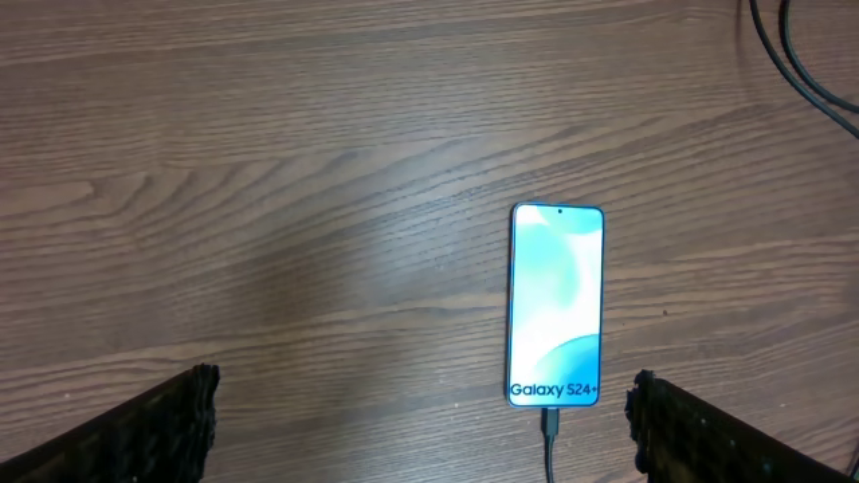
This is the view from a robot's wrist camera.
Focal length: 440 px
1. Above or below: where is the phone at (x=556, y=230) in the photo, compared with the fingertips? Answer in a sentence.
The phone at (x=556, y=230) appears above the fingertips in the photo.
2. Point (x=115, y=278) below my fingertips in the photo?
No.
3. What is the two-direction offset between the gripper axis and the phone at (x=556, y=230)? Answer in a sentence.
It's 9.8 cm right and 6.9 cm down in the gripper's frame.
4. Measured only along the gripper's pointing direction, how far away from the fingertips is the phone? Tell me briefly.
23.9 cm forward.
